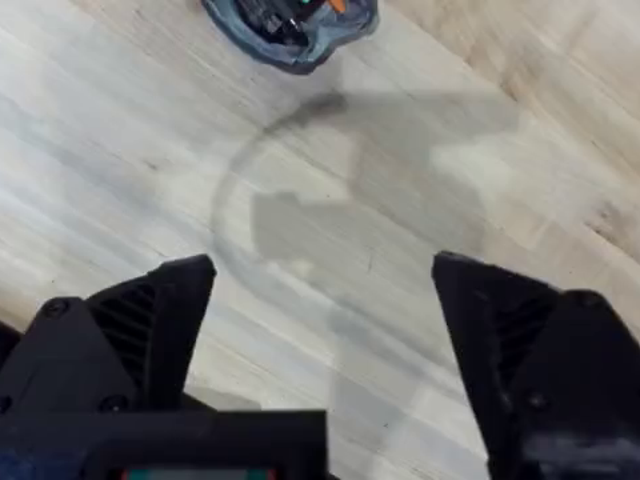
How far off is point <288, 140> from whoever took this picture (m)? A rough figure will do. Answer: 0.40
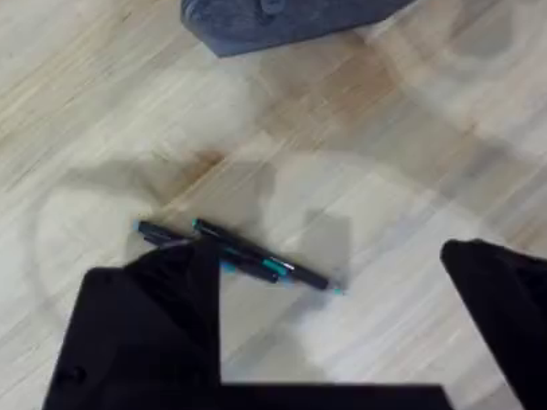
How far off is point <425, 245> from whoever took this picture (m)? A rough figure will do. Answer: 0.46
